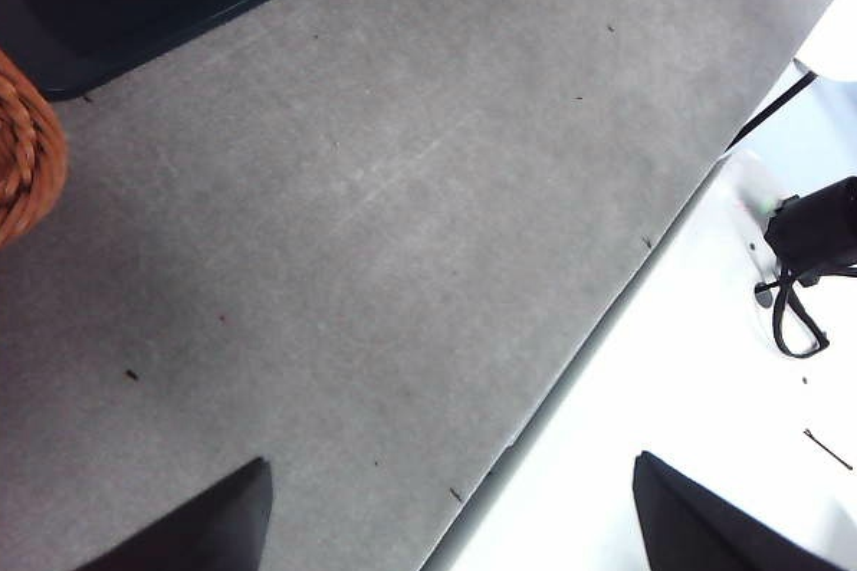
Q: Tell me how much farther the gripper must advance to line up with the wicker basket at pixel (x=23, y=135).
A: 11.4 cm forward.
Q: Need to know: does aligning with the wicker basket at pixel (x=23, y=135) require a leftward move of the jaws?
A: Yes
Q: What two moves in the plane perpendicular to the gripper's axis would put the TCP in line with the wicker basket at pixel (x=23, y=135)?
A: 14.0 cm left and 5.1 cm up.
